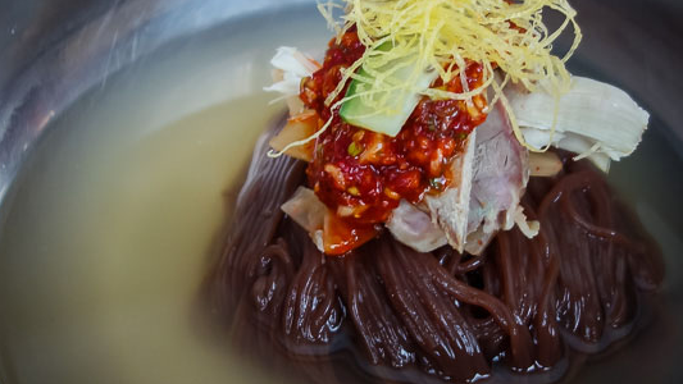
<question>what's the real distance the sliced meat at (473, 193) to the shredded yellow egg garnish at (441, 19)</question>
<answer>My estimate is 1.5 inches.</answer>
